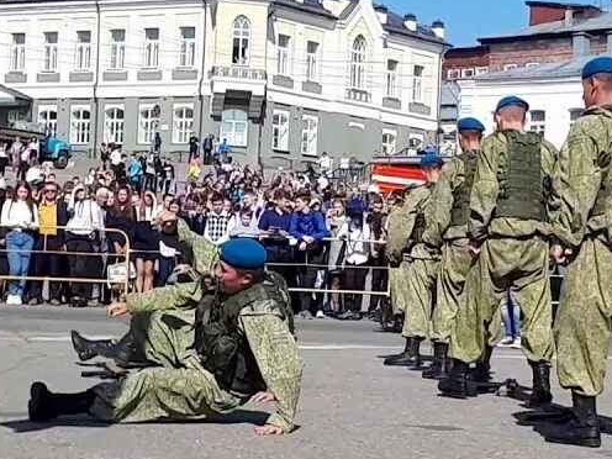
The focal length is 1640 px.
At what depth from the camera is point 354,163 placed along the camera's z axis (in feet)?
246

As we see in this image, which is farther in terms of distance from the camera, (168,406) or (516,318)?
(516,318)

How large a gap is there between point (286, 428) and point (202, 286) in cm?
150

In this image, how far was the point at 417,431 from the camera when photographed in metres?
9.19

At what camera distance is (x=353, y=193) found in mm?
33723

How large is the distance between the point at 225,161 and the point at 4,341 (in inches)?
1982

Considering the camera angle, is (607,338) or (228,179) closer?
(607,338)

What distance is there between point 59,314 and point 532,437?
13.7m

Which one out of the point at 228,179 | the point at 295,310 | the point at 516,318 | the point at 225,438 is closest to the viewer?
the point at 225,438

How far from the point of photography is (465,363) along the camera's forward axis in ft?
37.9

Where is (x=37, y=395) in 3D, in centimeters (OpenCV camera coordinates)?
(-144, 90, 893)

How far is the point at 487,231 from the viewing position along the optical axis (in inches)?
440

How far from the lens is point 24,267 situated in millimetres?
25203

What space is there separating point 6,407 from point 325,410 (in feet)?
6.29

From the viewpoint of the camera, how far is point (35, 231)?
83.0 ft

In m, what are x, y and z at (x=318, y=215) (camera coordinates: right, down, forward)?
(0.20, -0.22, 25.50)

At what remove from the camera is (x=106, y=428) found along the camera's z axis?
896 centimetres

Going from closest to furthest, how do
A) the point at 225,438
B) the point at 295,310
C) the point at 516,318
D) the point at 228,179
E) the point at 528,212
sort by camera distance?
the point at 225,438, the point at 528,212, the point at 516,318, the point at 295,310, the point at 228,179

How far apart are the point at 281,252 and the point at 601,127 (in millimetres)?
15441

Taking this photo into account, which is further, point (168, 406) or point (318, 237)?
point (318, 237)

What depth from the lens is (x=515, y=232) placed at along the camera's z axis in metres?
11.0

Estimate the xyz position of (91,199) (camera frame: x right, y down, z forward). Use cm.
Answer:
(-331, -47, 2569)

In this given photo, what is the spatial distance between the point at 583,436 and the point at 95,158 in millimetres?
56124
